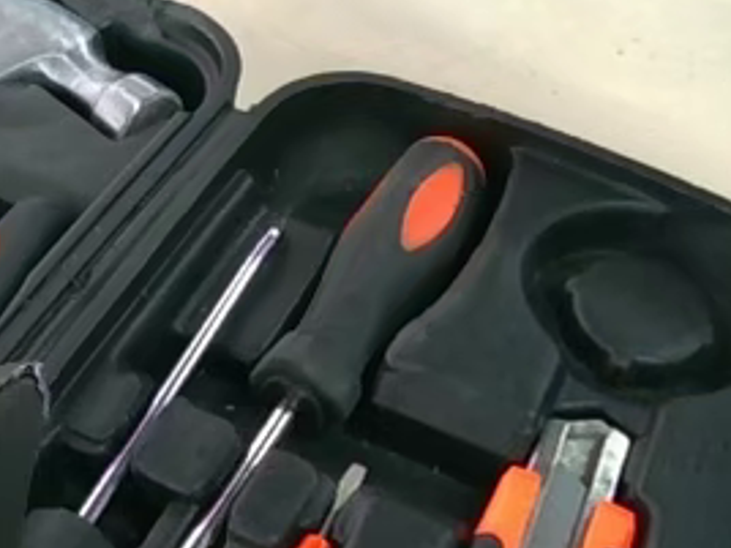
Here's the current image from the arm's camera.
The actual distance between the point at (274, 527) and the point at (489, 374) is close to 6 cm.
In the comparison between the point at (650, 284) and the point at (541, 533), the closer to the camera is the point at (541, 533).
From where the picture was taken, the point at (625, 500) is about 21 cm away.
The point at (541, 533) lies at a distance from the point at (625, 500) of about 2 cm.
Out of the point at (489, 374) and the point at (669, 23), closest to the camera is the point at (489, 374).
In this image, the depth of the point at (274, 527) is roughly 20 cm.
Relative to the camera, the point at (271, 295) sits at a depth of 24 cm.
